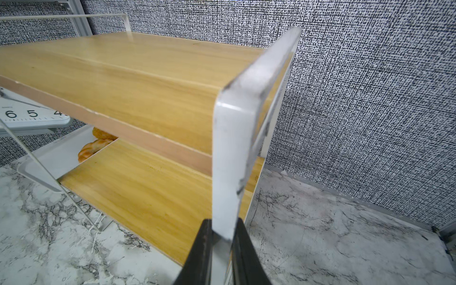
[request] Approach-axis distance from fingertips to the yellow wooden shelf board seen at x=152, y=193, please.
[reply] Approximately 0.123 meters.
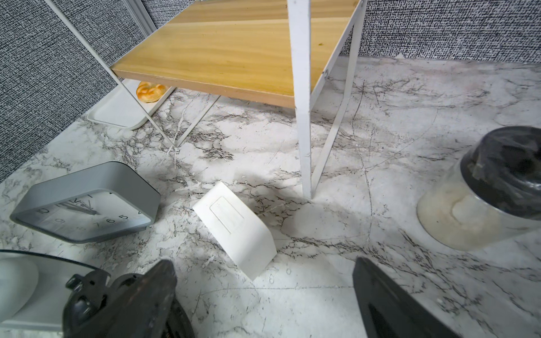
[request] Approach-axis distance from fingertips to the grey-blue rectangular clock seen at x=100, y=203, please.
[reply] Approximately 0.138 meters.
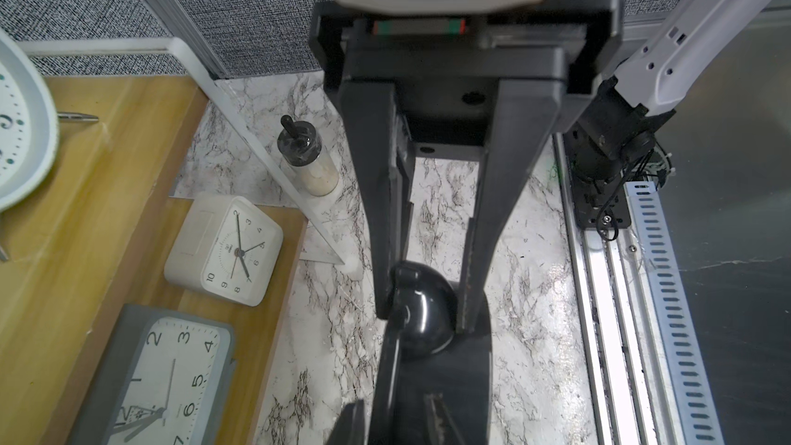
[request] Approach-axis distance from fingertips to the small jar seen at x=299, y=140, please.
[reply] Approximately 0.399 meters.
